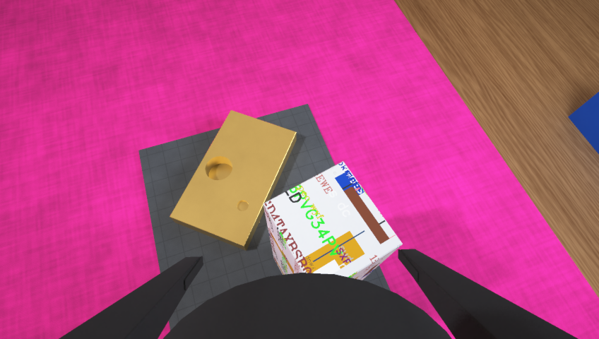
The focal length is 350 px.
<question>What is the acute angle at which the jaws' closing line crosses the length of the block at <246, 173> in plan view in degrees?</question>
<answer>67°</answer>
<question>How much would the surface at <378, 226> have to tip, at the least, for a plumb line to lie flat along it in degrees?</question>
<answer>90°</answer>
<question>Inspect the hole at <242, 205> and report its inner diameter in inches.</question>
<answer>0.6 in</answer>
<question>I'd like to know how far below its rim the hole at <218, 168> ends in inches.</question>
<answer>0.8 in</answer>
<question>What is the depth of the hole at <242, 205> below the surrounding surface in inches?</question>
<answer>0.2 in</answer>
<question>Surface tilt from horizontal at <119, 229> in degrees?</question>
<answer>0°</answer>
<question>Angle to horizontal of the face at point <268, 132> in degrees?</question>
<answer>0°</answer>
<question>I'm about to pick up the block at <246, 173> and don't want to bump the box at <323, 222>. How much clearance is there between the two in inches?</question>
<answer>1.4 in</answer>
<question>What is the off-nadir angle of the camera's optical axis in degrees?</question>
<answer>26°</answer>
